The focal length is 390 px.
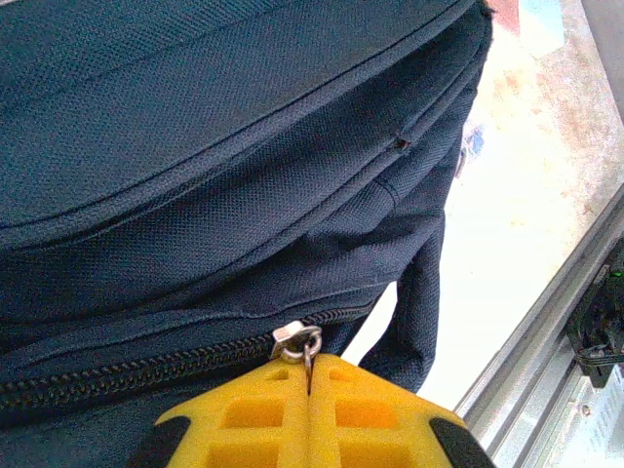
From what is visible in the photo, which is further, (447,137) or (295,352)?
(447,137)

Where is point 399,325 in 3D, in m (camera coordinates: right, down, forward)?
(0.033, 0.031, 0.134)

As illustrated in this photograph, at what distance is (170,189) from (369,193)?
0.240ft

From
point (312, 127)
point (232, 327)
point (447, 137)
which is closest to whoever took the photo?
point (232, 327)

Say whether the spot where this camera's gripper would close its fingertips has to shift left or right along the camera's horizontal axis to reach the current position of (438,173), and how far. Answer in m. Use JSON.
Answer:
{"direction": "right", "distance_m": 0.057}

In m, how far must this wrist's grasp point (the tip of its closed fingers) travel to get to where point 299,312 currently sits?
0.019

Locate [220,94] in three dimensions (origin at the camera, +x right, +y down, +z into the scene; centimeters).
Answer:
(-2.3, -3.9, 10.5)

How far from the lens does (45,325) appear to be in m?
0.088

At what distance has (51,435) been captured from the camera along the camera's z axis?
0.078 m

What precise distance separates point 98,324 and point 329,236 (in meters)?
0.073

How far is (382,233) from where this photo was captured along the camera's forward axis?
5.57 inches

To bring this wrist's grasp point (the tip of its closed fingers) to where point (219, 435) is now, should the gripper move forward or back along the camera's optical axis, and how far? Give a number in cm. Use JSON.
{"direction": "back", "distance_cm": 3.4}

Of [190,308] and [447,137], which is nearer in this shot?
[190,308]

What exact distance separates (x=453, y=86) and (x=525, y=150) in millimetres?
238

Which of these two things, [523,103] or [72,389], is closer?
[72,389]

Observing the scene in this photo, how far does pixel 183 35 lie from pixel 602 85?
1.937ft

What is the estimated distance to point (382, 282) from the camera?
0.127 m

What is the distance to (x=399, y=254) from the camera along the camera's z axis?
135 millimetres

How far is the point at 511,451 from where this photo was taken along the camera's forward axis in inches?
10.59

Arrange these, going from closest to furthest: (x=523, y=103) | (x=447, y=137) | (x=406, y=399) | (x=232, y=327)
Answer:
(x=406, y=399), (x=232, y=327), (x=447, y=137), (x=523, y=103)

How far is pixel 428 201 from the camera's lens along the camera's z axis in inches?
6.28

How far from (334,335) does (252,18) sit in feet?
0.325

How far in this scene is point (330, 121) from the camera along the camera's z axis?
0.130m

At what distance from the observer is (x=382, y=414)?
0.234 ft

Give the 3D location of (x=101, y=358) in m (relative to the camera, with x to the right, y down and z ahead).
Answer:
(-0.045, 0.027, 0.084)

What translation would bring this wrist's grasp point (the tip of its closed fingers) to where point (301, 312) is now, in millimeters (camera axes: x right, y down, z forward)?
(-2, -13, 13)

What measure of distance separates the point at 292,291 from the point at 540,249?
1.016 ft
